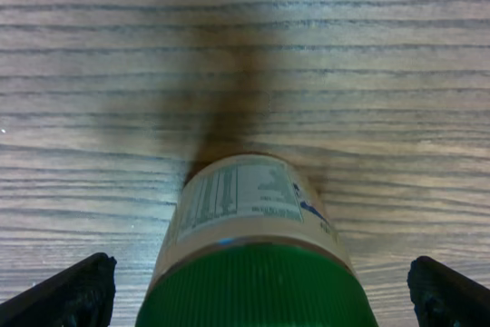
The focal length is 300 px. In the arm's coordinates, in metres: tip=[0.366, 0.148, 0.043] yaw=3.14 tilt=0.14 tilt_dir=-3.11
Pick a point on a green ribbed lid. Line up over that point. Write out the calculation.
Green ribbed lid: pixel (257, 284)
Where the gripper would land: (256, 194)
Offset right in the picture ≈ -0.005 m
Offset up in the picture ≈ 0.016 m (as if seen from straight overhead; perspective puts the point's pixel below the landing spot)
Picture right, in the arm's axes = (cos(yaw), sin(yaw)) = (cos(3.14), sin(3.14)) = (-1.000, 0.002)
Picture up, in the arm's axes = (-sin(yaw), cos(yaw)) = (-0.002, -1.000)
Move = offset right × picture right + offset up × picture up = -0.005 × (-1.000, 0.002) + 0.016 × (-0.002, -1.000) = (0.005, -0.016) m
Target = tip + move = (0.366, 0.148) + (0.005, -0.016) = (0.371, 0.132) m
Distance to move = √(0.005² + (-0.016)²) = 0.017 m
Already lined up (within 0.02 m)? 0.017 < 0.02, so yes
